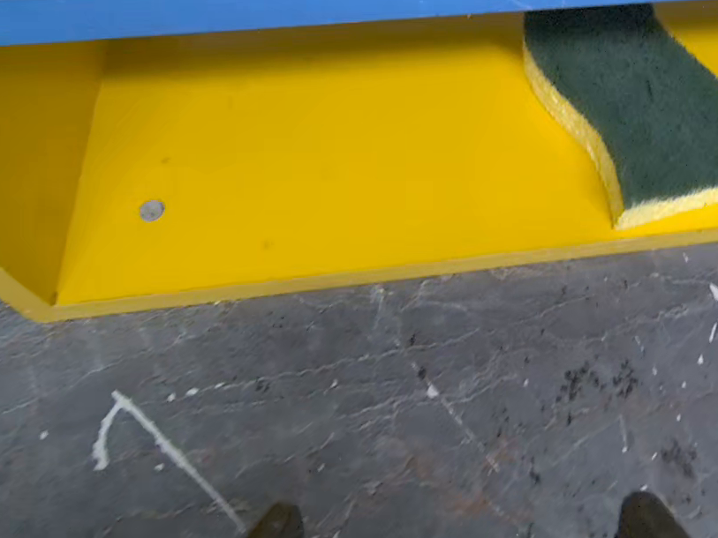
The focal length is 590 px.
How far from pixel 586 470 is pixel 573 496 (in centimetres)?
1.0

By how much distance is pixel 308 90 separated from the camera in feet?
0.924

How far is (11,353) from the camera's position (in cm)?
25.7

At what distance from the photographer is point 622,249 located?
24.0cm

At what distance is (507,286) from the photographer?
243 mm

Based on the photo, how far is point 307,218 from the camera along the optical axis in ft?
0.833

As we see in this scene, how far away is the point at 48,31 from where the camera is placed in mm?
137

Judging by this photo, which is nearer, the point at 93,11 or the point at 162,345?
the point at 93,11

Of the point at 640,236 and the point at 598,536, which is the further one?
the point at 640,236

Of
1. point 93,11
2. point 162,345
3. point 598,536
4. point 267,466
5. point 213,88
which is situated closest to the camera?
point 93,11

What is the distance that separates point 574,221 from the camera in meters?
0.239

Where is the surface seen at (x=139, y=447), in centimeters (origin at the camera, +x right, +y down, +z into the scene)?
(-7.5, 5.8, 23.5)

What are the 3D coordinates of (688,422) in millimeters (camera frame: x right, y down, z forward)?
(125, 54, 212)

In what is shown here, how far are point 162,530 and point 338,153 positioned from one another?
0.147 meters

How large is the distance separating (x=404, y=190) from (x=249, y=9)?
134 mm

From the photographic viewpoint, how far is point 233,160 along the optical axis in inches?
10.60

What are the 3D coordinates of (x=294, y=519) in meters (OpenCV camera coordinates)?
(-0.009, 0.036, 0.101)

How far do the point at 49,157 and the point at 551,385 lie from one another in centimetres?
21.4

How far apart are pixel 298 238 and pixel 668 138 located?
15.7cm

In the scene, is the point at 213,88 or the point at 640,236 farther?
the point at 213,88

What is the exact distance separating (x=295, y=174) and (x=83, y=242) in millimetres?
86

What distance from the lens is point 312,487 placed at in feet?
0.726

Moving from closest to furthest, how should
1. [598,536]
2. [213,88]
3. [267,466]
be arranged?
[598,536], [267,466], [213,88]
